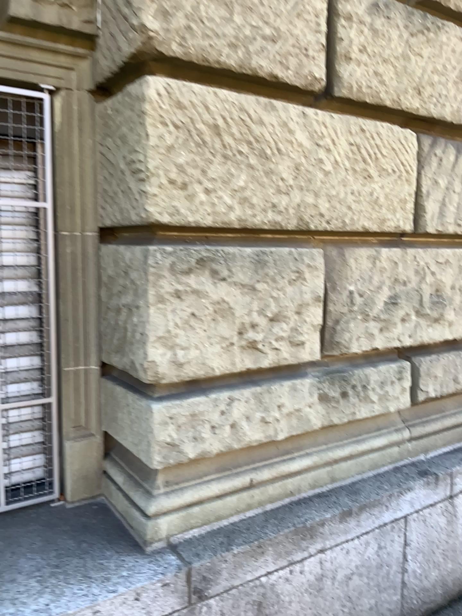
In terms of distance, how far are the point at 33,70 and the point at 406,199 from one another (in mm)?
1593

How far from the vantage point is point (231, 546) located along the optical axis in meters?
1.72

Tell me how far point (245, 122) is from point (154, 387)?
0.94m

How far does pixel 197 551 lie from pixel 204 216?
109 cm

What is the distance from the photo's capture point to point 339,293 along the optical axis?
2.10m

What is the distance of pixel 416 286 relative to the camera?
2.36m

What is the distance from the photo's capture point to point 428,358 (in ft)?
8.05

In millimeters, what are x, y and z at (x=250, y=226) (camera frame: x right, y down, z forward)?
(74, -275, 1870)

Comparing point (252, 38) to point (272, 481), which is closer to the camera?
point (252, 38)

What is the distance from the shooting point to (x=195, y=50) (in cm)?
163

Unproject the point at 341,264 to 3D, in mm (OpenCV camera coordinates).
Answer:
(460, -151, 2104)

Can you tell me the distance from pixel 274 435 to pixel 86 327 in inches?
33.0

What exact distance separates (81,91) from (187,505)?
1.51 m

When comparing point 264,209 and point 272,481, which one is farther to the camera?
point 272,481

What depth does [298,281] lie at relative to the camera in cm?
192

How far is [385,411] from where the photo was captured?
2.37m

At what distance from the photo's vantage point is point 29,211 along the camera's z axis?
184cm

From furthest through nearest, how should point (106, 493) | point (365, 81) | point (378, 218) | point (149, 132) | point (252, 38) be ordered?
point (378, 218) > point (365, 81) > point (106, 493) > point (252, 38) > point (149, 132)

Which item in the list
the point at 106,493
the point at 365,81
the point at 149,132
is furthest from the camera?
the point at 365,81

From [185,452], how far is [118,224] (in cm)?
80

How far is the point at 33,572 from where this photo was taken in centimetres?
149

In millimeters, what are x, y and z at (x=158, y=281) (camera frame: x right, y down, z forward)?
(-221, -61, 1584)

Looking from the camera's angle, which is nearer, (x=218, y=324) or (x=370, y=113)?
(x=218, y=324)
